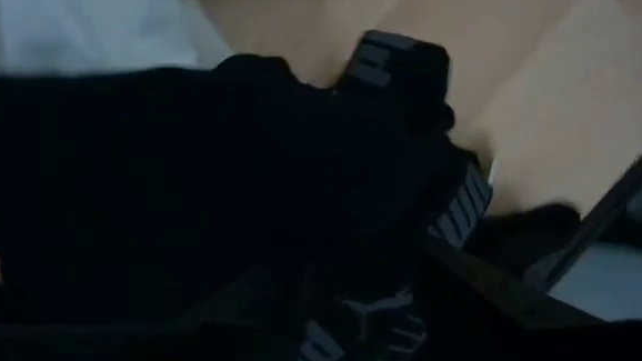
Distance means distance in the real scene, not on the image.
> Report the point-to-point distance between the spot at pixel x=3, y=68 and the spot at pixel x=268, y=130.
10.3 centimetres.
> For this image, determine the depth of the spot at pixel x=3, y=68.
13.5 centimetres.
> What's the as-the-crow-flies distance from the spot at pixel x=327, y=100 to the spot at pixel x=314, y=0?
9.2 centimetres.
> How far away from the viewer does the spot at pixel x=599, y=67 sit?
22.5 centimetres.
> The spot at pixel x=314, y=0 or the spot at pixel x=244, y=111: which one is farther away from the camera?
The spot at pixel x=314, y=0.
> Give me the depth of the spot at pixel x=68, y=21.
12.8 centimetres.
